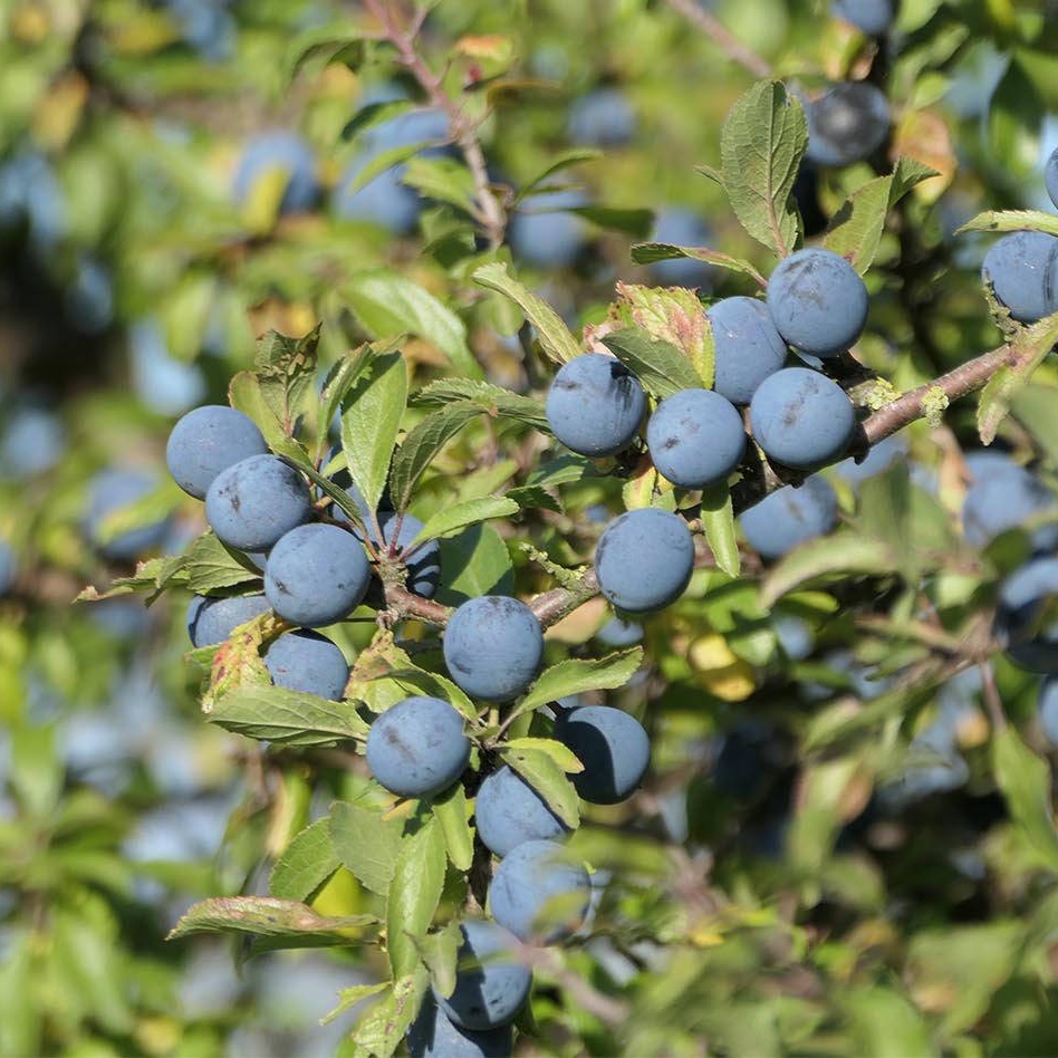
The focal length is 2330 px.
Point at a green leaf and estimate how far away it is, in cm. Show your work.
Pixel: (263, 920)
Endpoints: (182, 916), (374, 921)
Span in pixels = √((374 - 182)² + (921 - 916)²) = 192 px
Actual span ≈ 2.3 cm
Distance from the camera = focal length · actual span / span in pixels = 2330 · 2.3 / 192 = 27.9 cm
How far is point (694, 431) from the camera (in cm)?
27.2
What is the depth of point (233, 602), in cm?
29.7
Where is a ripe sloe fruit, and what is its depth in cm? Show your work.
Pixel: (1057, 632)
Endpoints: (1048, 558), (1048, 671)
Span in pixels = 671 - 558 = 113 px
Actual span ≈ 1.2 cm
Distance from the camera = focal length · actual span / span in pixels = 2330 · 1.2 / 113 = 24.7 cm
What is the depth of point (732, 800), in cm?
39.4
